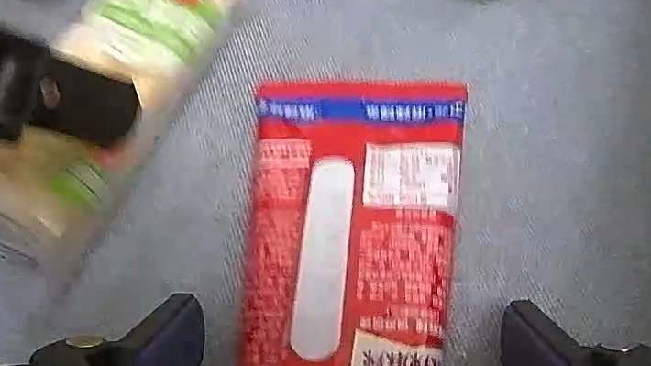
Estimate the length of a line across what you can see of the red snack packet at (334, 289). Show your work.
Actual span ≈ 4.5 cm
Endpoints: (244, 288), (450, 291)
Apparent span = √((450 − 244)² + (291 − 288)²) = 206 px
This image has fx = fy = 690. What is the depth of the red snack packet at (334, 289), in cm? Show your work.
Distance = focal length × actual span ÷ apparent span = 690 × 4.5 ÷ 206 = 15.1 cm
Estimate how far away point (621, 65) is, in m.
0.214
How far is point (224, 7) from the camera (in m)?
0.226
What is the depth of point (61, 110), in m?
0.147
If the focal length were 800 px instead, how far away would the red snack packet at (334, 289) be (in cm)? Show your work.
Distance = focal length × actual span ÷ apparent span = 800 × 4.5 ÷ 206 = 17.5 cm
